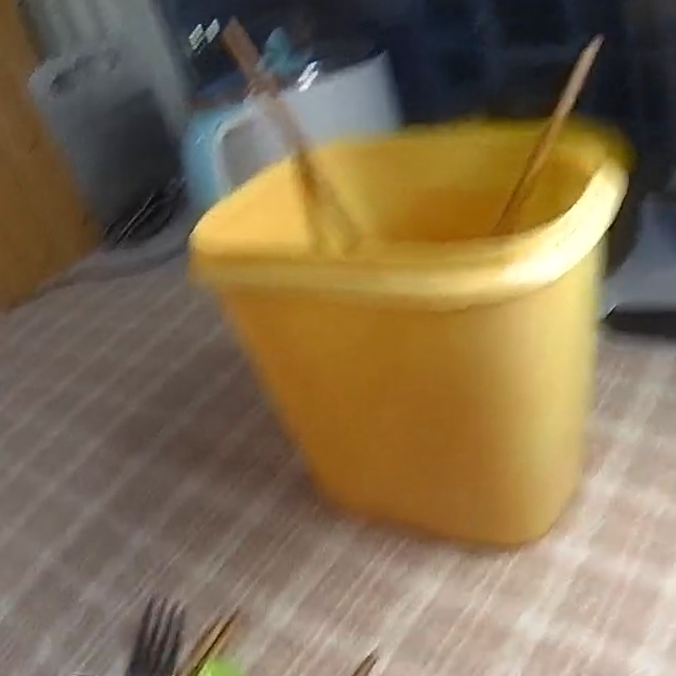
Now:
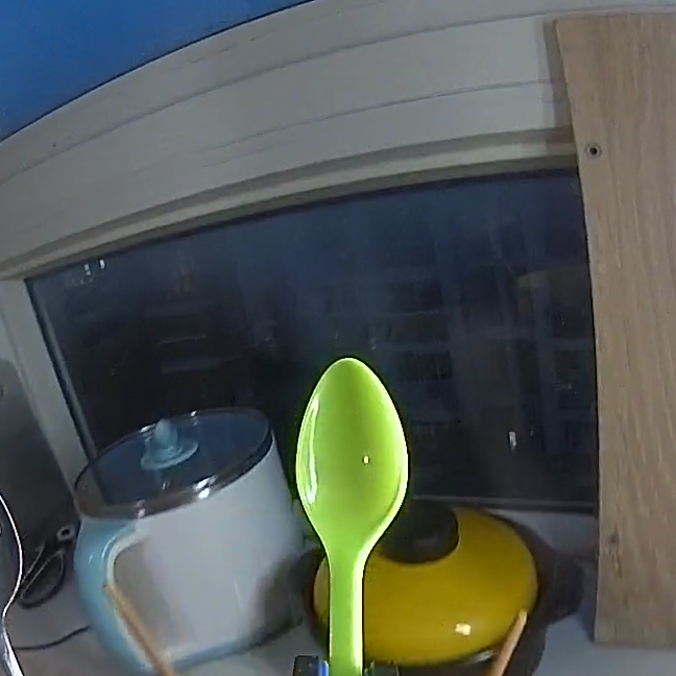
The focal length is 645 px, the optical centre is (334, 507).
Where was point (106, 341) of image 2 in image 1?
[220, 9]
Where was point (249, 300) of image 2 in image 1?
out of view
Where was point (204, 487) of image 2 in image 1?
[313, 70]
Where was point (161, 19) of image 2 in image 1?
out of view
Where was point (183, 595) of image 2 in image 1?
hidden
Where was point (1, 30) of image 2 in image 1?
out of view
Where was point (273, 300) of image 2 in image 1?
out of view
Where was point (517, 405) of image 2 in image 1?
[617, 50]
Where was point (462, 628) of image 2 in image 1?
hidden
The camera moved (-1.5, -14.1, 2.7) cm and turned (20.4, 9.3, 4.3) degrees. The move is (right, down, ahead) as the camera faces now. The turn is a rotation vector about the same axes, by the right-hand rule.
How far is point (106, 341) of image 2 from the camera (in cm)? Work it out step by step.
In image 1: (220, 9)
Lens distortion: too large to triangulate
Estimated depth ≈ 65.9 cm
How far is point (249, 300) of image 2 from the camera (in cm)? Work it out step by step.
In image 1: out of view, so can't triangulate
Estimated depth ≈ 55.8 cm
